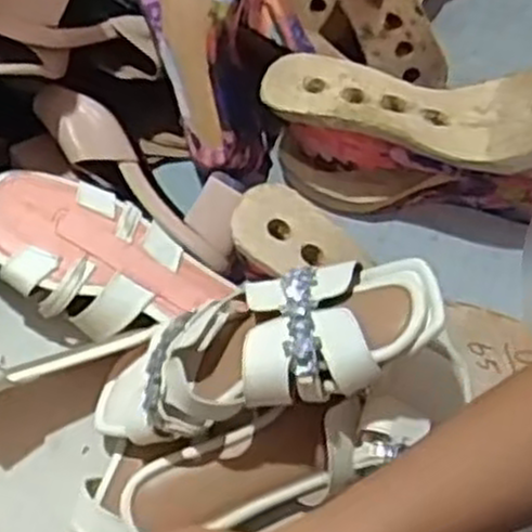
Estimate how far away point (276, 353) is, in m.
0.509
